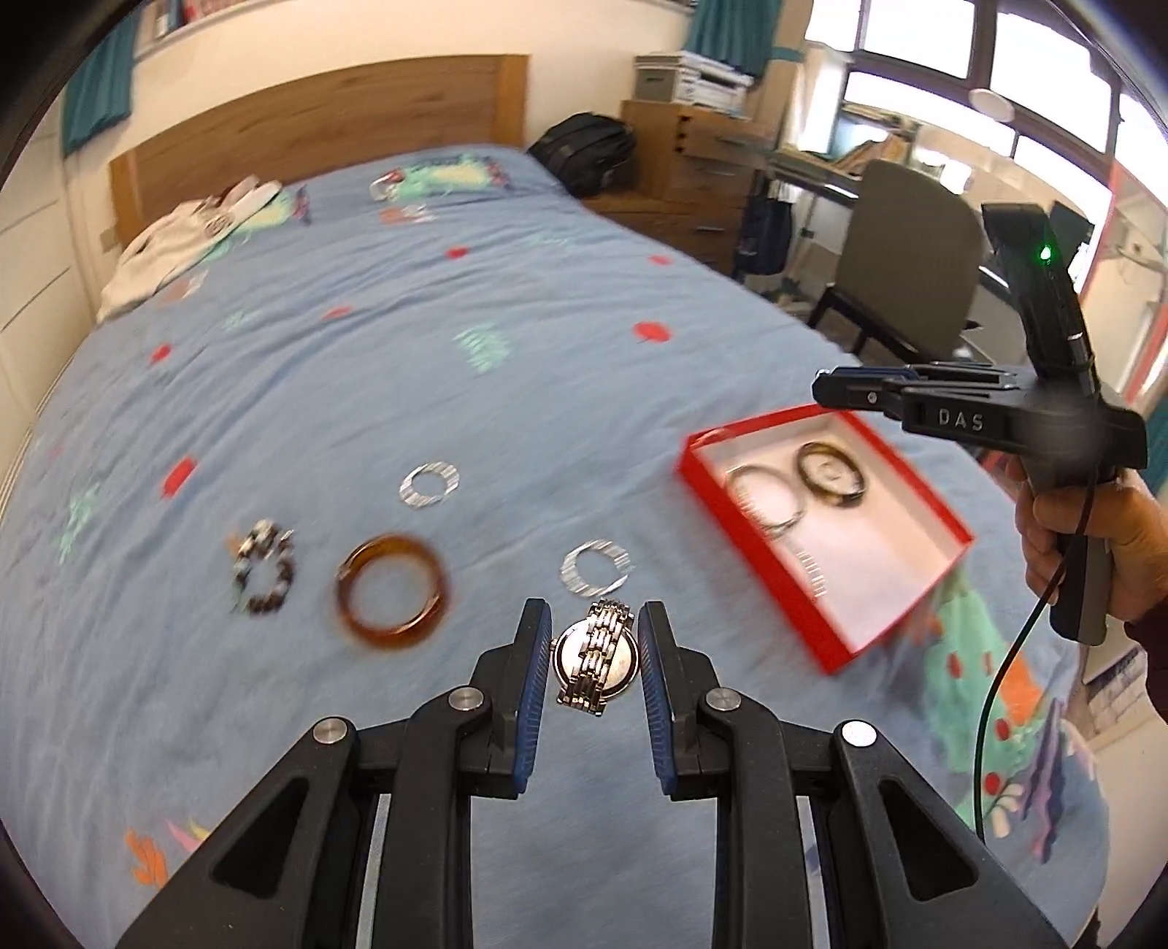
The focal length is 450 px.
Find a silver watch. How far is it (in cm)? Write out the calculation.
Position in the image: (593, 657)
Edges: (566, 630), (627, 686)
Apparent size = √((627 - 566)² + (686 - 630)²) = 83 px
True size ≈ 2.1 cm
Depth = focal length · true size / apparent size = 450 · 2.1 / 83 = 11.4 cm
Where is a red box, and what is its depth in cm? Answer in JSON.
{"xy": [890, 548], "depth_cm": 33.2}
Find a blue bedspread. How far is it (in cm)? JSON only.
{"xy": [342, 350], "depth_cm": 43.7}
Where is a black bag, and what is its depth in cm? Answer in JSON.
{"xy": [582, 150], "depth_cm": 124.1}
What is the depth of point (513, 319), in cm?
51.4
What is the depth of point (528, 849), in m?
0.182
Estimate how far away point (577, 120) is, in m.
1.249
